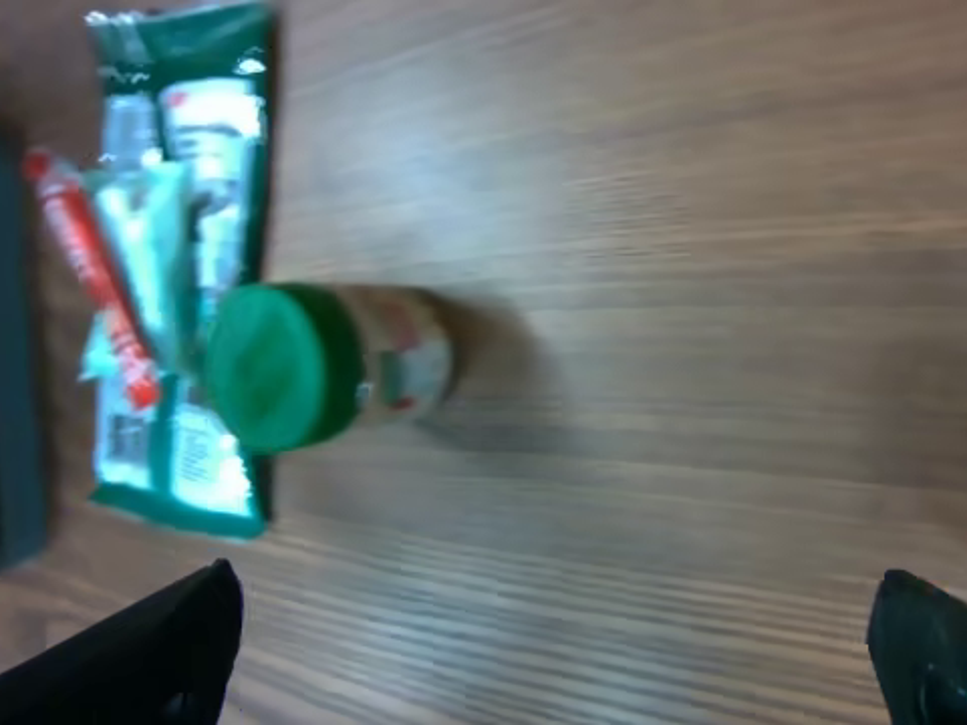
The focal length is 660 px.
For someone being photographed and looking back at this camera, is the green-lidded jar on their left or right? Answer in JSON.
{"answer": "right"}
Is the green-lidded jar closer to the right or left edge of the photo? Answer in JSON.
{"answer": "left"}
Would the green lid be on the right or left hand side of a person looking over the camera's shoulder? Answer in JSON.
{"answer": "left"}
Would a gripper entering from the left border of the photo reach the green lid sooner than one entering from the right border? Answer in JSON.
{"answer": "yes"}
